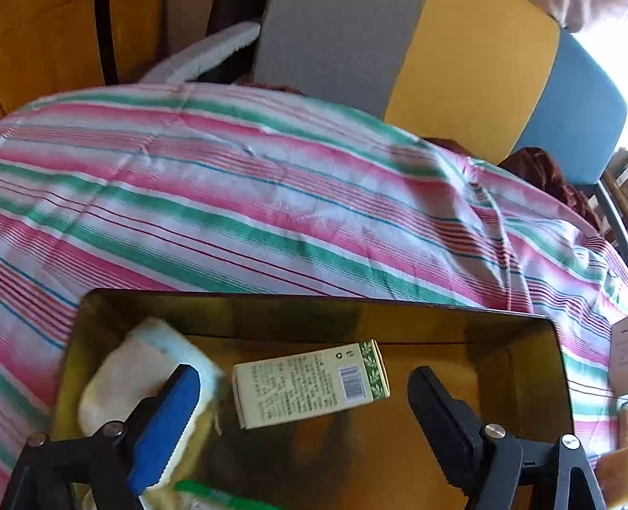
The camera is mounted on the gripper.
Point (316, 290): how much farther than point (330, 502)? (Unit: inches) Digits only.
2.8
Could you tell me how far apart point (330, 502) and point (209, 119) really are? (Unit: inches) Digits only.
13.0
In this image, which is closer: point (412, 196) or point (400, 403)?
point (400, 403)
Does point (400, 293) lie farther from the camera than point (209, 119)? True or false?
False.
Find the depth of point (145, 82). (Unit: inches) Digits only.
14.1
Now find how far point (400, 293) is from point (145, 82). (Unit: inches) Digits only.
18.5
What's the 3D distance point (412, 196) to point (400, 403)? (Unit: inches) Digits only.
7.0
